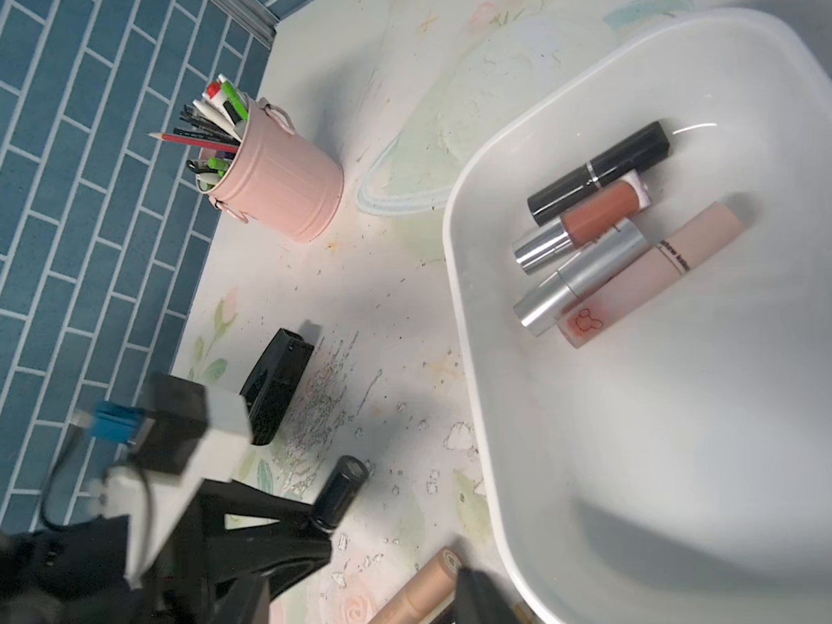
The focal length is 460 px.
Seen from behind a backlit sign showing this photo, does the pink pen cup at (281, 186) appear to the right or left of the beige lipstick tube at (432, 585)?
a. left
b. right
b.
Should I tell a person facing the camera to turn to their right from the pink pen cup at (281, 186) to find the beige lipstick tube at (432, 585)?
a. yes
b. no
b.
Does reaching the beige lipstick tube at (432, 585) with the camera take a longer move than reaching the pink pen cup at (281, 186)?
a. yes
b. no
b.
